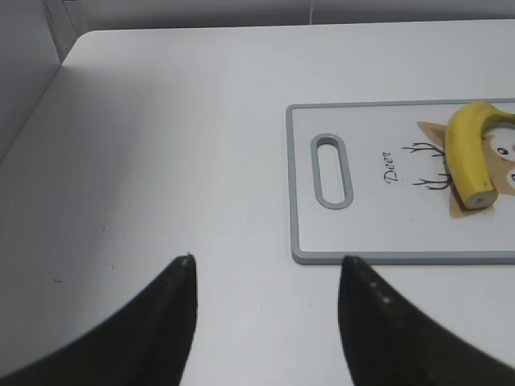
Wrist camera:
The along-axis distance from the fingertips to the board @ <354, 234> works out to 25.1cm.
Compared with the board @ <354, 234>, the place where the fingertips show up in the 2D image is lower.
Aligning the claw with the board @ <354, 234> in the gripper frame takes 9.1cm to the right and 11.7cm down.
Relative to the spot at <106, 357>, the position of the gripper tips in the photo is higher.
